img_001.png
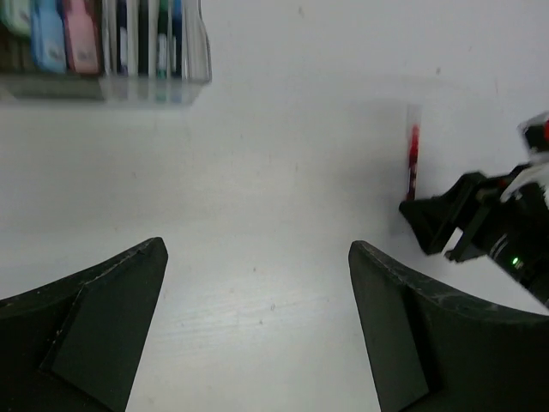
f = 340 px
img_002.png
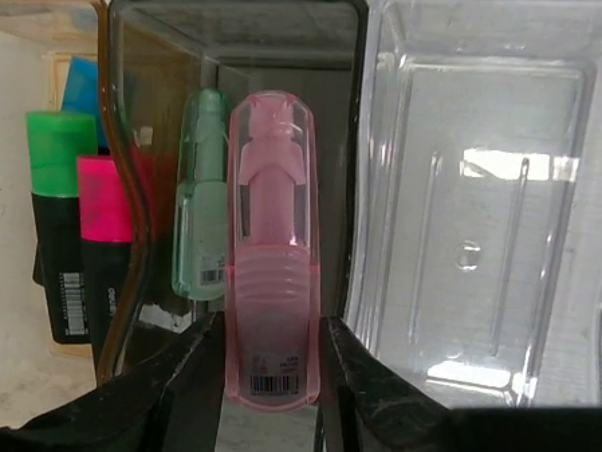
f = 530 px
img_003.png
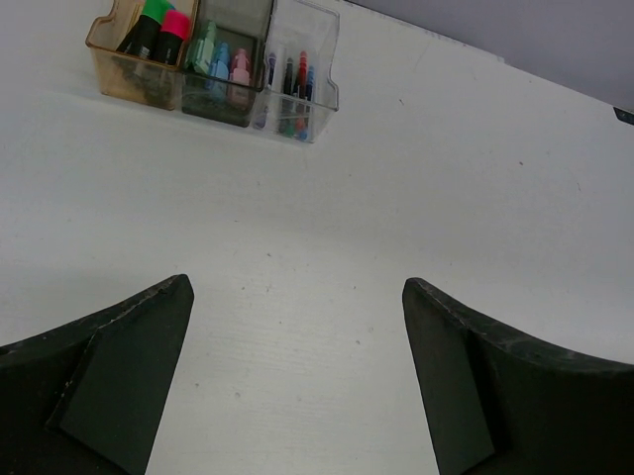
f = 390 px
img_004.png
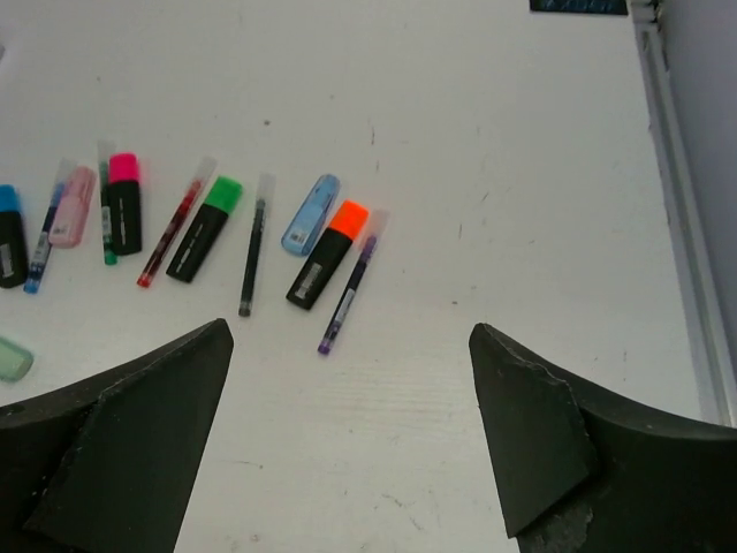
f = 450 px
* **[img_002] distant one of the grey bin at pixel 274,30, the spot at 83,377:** the spot at 83,377
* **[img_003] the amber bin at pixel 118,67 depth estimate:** 36.3 centimetres
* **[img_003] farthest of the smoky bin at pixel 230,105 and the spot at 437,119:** the spot at 437,119
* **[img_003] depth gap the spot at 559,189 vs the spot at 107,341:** 48.9 centimetres
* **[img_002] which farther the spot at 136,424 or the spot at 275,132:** the spot at 275,132
